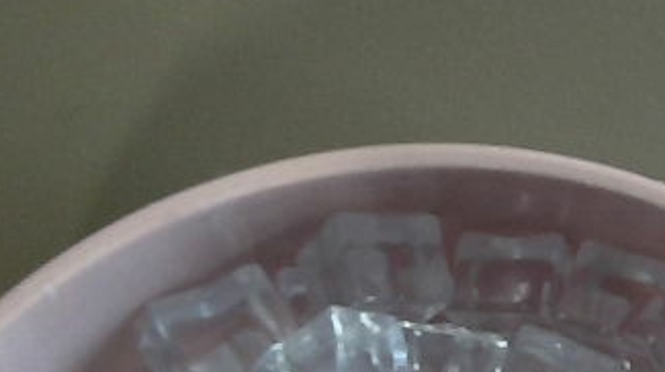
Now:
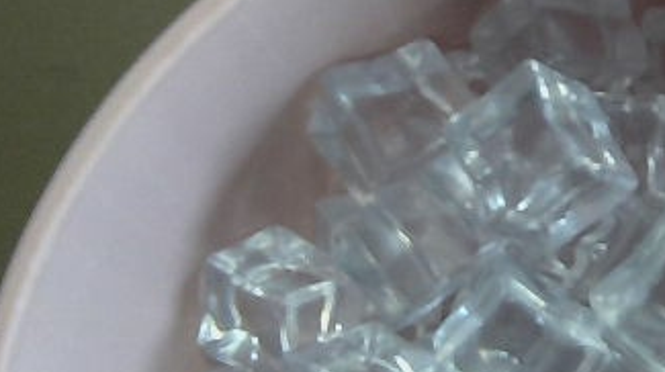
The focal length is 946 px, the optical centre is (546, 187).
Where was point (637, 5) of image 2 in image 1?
[450, 233]
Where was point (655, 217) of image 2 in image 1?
out of view
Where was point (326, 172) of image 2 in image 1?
out of view
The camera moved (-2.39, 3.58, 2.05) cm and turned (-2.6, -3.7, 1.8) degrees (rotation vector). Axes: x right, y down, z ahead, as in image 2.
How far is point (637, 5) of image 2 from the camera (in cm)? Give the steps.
Same point in image 1: (450, 233)
Lens distortion: small
With the camera's turn undone = (450, 233) rotated by (2.6, 3.7, -1.8) degrees = (512, 192)
Shift in y = 192 - 5 = 187 px
Pixels from centre = 192 - 187 = 5 px
Depth = (focal length · move down - pixels from centre · move ahead) / shift = (946 · 3.58 - 5 · 2.05) / 187 = (3386.68 - 10.25) / 187 = 3376.43 / 187 = 18.1 cm
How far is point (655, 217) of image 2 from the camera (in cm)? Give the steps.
Same point in image 1: out of view, so can't triangulate
Estimated depth ≈ 17.0 cm
